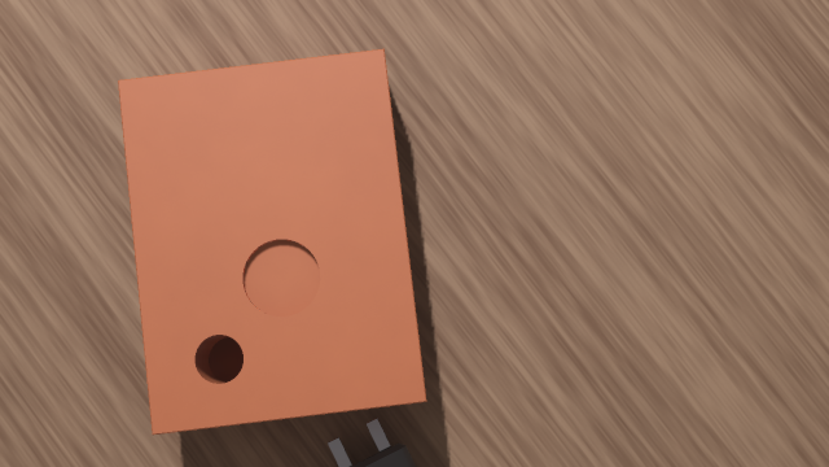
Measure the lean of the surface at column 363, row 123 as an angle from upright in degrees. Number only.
90
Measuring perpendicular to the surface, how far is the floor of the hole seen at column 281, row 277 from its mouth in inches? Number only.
0.2
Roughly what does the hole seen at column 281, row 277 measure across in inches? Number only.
1.5
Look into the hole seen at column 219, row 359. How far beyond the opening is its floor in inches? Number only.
1.6
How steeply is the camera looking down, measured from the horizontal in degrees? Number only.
84
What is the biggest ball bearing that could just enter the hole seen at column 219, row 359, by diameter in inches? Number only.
0.9
